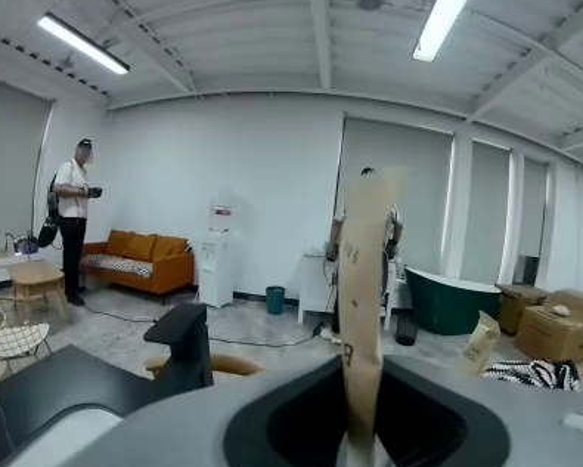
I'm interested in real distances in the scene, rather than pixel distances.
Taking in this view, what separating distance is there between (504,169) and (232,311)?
4.211 meters

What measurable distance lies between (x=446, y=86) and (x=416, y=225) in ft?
6.156

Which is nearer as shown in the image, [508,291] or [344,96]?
[508,291]

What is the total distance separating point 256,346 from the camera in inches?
72.07

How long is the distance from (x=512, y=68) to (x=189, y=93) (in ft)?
13.242

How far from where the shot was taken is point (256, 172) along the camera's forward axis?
9.799ft

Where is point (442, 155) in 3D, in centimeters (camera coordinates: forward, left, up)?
(258.7, -204.4, 115.7)

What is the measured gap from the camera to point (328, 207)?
2823 millimetres

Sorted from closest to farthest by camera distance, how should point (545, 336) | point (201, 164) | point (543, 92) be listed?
point (545, 336)
point (543, 92)
point (201, 164)

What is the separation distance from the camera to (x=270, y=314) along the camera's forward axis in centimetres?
253.7

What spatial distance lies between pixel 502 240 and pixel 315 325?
9.584ft

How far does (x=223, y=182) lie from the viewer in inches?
120.95

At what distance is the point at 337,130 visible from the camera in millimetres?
2800

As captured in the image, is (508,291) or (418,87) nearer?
(508,291)

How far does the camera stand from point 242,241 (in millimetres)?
3006

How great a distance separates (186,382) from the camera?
23.1 cm

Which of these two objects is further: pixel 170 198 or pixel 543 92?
pixel 170 198

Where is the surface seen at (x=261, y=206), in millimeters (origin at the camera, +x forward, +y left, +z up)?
(2967, 384, 351)

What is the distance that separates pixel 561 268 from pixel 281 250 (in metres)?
4.526

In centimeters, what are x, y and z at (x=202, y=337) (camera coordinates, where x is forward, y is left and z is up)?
(28.7, 12.4, -13.5)

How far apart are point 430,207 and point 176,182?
3.602 m

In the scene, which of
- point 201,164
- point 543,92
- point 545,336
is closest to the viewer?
point 545,336

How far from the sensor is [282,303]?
8.476ft
